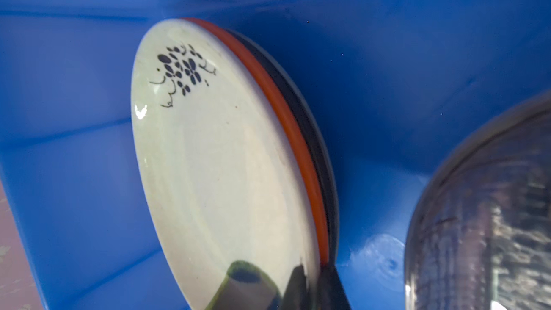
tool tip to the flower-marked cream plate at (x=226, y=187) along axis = 2 in
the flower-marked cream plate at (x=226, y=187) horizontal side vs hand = Left
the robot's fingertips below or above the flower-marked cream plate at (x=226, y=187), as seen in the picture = Below
